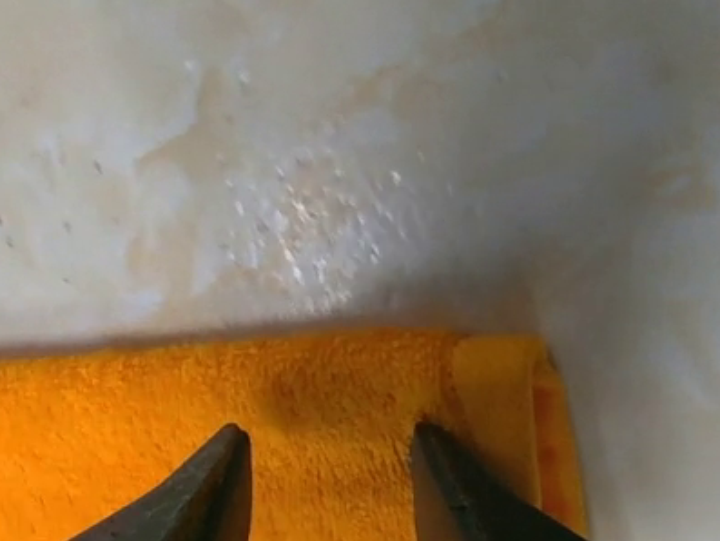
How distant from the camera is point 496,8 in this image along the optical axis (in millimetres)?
117

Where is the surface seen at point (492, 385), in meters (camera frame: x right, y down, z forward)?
(0.023, 0.020, 0.133)

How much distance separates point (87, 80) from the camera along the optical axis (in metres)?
0.152

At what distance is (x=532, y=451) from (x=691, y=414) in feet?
0.087

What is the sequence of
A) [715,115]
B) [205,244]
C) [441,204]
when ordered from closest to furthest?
[715,115] < [441,204] < [205,244]

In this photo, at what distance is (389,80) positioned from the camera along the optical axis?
12.7 centimetres

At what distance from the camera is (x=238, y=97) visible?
140mm

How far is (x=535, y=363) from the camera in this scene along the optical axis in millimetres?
131

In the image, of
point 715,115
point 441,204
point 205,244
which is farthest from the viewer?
point 205,244

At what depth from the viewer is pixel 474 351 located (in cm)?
13.6

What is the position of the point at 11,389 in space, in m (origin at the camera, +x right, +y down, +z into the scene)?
(-0.087, 0.030, 0.193)

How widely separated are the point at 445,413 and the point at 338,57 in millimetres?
63

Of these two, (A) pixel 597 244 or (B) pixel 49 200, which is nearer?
(A) pixel 597 244

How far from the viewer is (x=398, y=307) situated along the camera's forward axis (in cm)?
14.2

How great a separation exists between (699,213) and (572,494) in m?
0.055

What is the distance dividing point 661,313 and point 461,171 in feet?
0.127

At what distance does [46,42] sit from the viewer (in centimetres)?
15.2

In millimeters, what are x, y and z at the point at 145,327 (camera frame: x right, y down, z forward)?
(-47, 13, 170)

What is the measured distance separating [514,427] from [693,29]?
0.067 metres

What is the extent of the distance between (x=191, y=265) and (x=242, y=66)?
0.042 m

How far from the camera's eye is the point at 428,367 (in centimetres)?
13.9

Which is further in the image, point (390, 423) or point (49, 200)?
point (49, 200)
